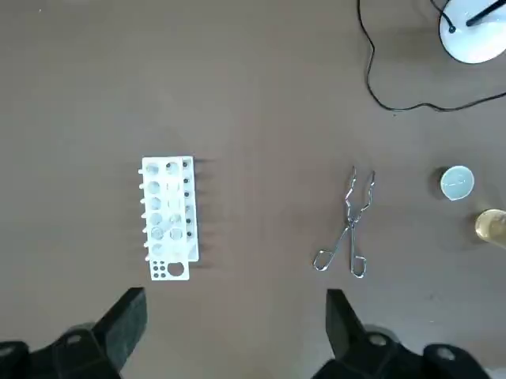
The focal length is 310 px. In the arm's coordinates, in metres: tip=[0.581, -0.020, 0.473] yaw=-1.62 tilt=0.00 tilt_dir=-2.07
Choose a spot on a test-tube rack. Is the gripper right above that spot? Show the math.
Test-tube rack: pixel (168, 219)
Spot straight below the gripper: (253, 189)
Offset right in the picture ≈ -0.150 m
Offset up in the picture ≈ -0.043 m
Picture right, in the arm's axes = (cos(yaw), sin(yaw)) = (cos(-1.62), sin(-1.62)) = (-0.049, -0.999)
Picture up, in the arm's axes = (-sin(yaw), cos(yaw)) = (0.999, -0.049)
Move = offset right * picture right + offset up * picture up = -0.150 * (-0.049, -0.999) + (-0.043) * (0.999, -0.049) = (-0.036, 0.152) m
New position = tip + move = (0.581, -0.020) + (-0.036, 0.152) = (0.545, 0.132) m
Distance to move = sqrt((-0.036)^2 + 0.152^2) = 0.156 m
Lined up (within 0.02 m)? 0.156 >= 0.02, so no
